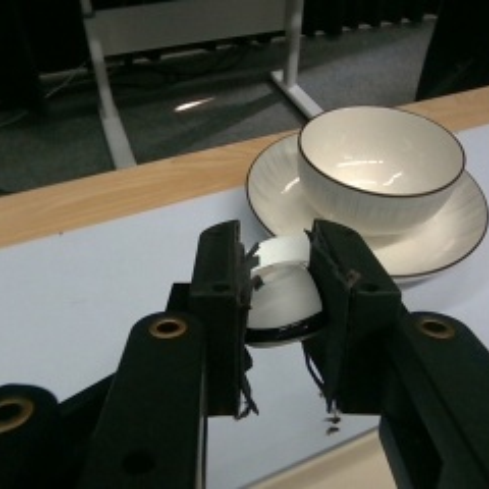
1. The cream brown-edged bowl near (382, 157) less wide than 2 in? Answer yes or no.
no
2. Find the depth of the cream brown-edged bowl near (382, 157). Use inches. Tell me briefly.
The camera sees the cream brown-edged bowl near (382, 157) at a depth of 14.0 in.
